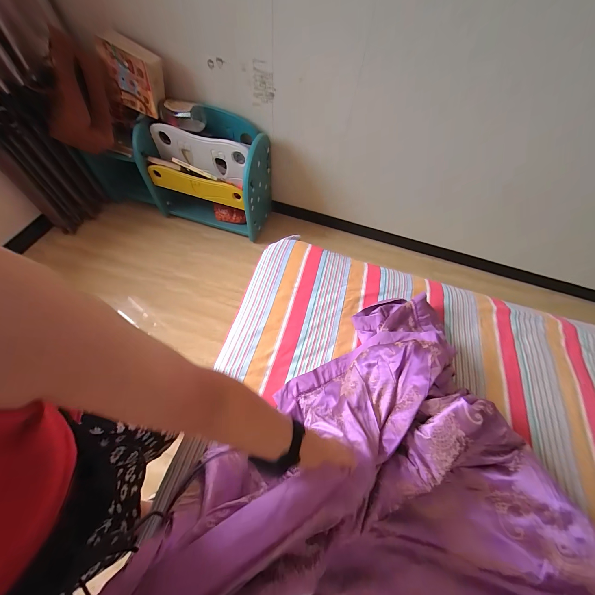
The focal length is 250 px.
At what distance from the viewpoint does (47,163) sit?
4.579 ft

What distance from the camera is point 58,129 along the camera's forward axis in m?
1.300

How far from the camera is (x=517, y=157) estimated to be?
1288 millimetres

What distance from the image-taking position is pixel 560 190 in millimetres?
1358

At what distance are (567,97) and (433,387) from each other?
1.404 m

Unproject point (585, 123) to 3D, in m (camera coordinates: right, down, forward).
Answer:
(1.318, -0.796, 1.145)

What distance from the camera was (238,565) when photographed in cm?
30.5

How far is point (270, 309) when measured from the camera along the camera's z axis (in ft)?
3.172

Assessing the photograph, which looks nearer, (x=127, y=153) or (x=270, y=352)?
(x=270, y=352)

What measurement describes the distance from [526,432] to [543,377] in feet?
0.775

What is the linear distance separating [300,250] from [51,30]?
4.812ft

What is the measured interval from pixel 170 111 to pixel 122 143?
37.5cm

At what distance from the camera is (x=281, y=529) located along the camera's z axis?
1.137 ft

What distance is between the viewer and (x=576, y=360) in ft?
3.296

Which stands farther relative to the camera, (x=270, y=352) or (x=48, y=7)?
(x=48, y=7)

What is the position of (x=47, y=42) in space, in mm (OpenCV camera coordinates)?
(-1120, -1146, 1122)

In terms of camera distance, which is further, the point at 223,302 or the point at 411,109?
the point at 223,302

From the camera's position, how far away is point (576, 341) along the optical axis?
1.038 m

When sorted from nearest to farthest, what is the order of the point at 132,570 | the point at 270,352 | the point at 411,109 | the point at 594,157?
the point at 132,570 → the point at 270,352 → the point at 411,109 → the point at 594,157

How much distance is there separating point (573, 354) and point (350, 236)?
1.261 m

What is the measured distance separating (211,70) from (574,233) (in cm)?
219.6

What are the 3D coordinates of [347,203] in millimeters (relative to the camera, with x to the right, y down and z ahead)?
(329, -617, 1641)

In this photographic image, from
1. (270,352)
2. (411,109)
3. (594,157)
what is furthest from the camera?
(594,157)
